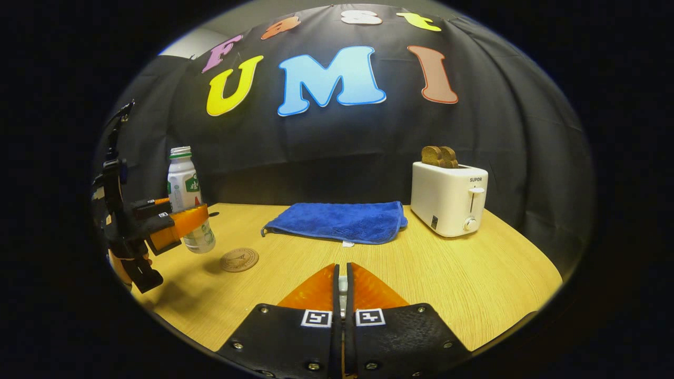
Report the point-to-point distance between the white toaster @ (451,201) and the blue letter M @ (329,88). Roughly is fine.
54 cm

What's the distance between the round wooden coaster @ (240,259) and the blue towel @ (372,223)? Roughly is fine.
31 cm

